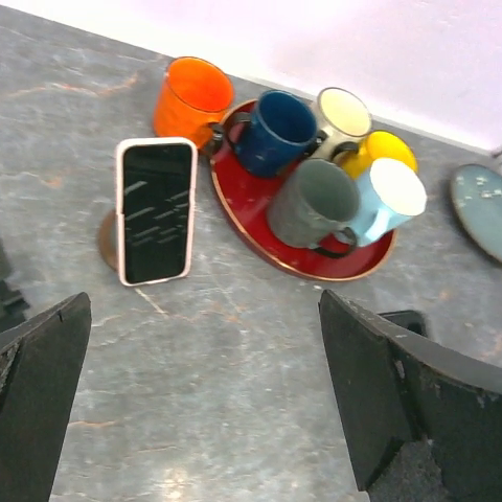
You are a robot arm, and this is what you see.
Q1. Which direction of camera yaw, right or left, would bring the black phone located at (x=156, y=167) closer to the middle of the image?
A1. Left.

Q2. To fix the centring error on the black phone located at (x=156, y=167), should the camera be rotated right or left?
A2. Left.

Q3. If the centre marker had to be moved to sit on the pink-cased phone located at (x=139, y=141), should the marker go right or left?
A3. Left.

